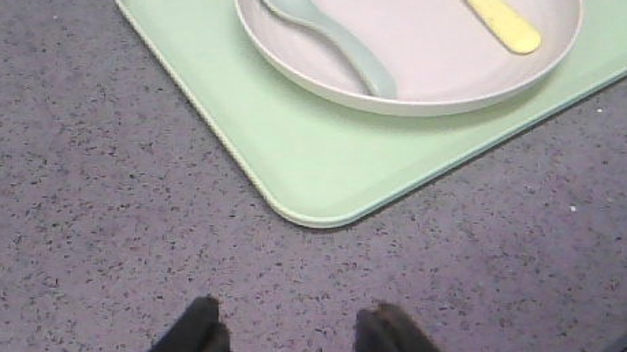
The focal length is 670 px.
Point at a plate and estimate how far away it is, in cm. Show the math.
Pixel: (448, 66)
Opposite edges: (235, 6), (582, 6)
Span in pixels = 582 - 235 = 347 px
Real span ≈ 21.9 cm
Distance from the camera = focal length * real span / span in pixels = 670 * 21.9 / 347 = 42.3 cm
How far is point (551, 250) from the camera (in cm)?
34.7
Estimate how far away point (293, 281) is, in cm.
33.4
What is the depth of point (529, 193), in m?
0.371
